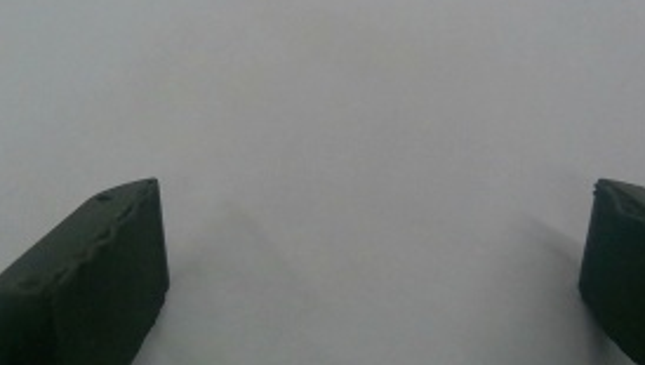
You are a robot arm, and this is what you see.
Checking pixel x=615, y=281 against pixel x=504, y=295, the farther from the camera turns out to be pixel x=504, y=295.
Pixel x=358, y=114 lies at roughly 12.2 centimeters from the camera.
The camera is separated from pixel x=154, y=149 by 11.8 centimeters.
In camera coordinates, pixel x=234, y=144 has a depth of 11.9 centimeters.
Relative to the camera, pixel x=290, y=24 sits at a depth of 13.5 centimeters.
